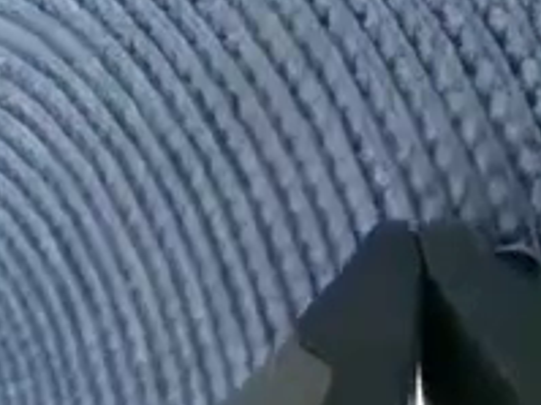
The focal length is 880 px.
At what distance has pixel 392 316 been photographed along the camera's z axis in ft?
0.257

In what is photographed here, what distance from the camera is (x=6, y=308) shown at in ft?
0.555

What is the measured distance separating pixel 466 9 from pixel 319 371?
1.99 inches

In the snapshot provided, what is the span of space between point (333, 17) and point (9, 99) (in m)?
0.074

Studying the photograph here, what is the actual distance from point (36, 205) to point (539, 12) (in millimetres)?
100

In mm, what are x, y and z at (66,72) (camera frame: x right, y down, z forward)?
(-34, -22, 151)

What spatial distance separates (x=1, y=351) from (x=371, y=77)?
0.098 meters

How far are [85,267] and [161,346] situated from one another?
0.021 m

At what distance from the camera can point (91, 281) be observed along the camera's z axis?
0.503 ft

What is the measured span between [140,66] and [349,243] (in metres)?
0.048

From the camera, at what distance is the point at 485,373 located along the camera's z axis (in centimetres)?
7.4

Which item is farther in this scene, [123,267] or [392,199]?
[123,267]

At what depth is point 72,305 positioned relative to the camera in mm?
157

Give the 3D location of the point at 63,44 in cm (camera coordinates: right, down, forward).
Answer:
(-3.5, -2.7, 15.1)

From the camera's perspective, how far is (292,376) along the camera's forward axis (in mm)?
68

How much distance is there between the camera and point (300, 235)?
119 millimetres

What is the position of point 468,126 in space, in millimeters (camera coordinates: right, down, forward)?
(23, -9, 101)

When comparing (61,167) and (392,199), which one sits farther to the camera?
(61,167)

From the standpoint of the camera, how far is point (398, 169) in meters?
0.108

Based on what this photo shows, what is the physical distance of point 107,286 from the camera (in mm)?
151
